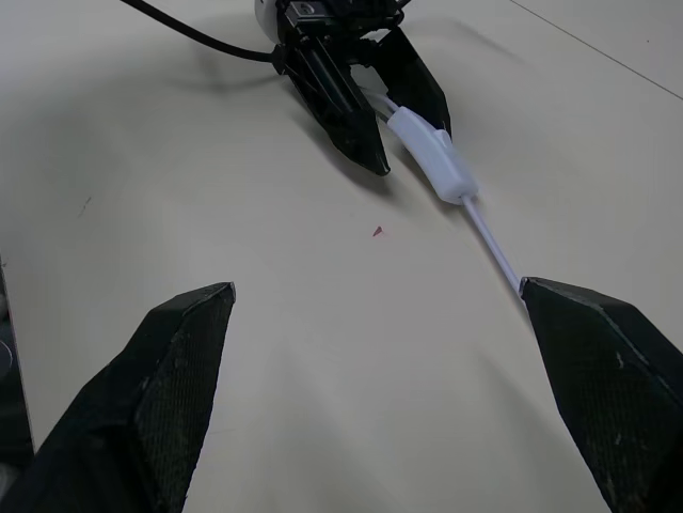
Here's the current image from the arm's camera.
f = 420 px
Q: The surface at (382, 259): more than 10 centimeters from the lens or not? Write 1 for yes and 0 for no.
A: 1
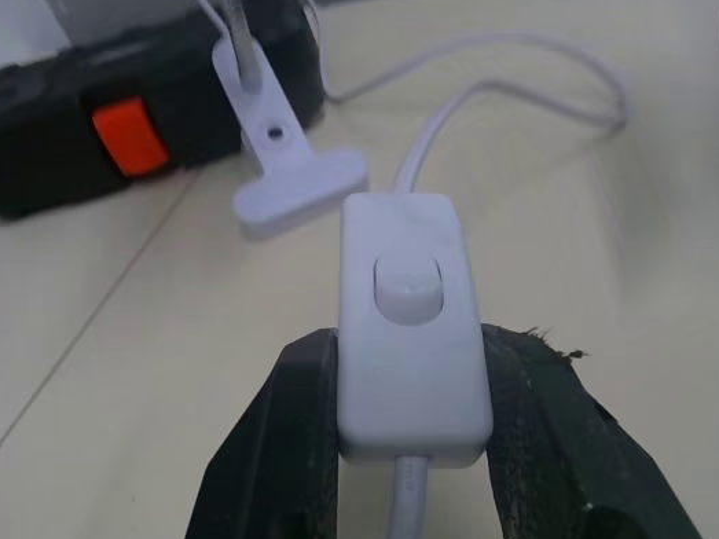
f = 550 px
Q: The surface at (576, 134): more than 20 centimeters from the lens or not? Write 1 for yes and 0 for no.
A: 1
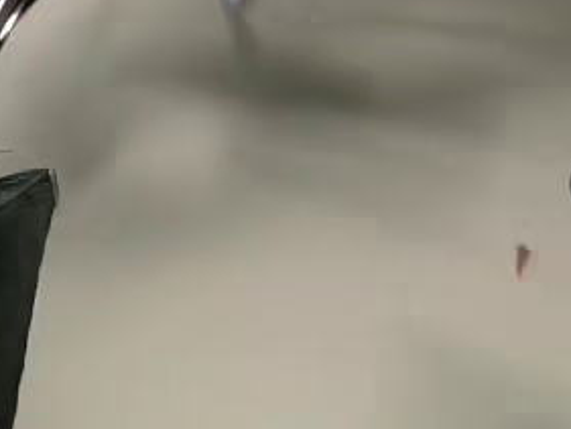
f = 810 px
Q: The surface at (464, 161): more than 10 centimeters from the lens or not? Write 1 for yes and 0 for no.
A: 1
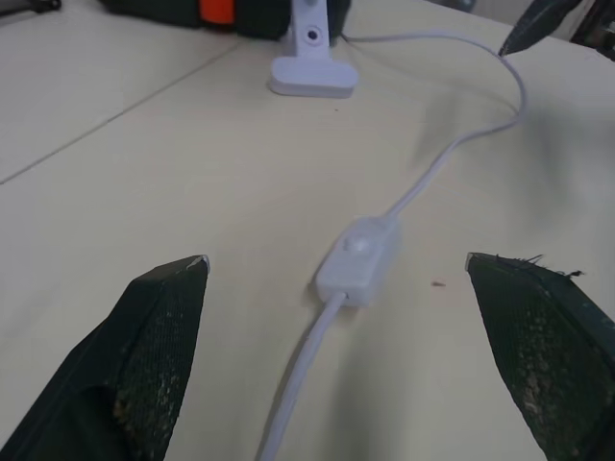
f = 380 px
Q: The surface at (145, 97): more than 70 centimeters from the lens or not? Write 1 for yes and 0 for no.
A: 0
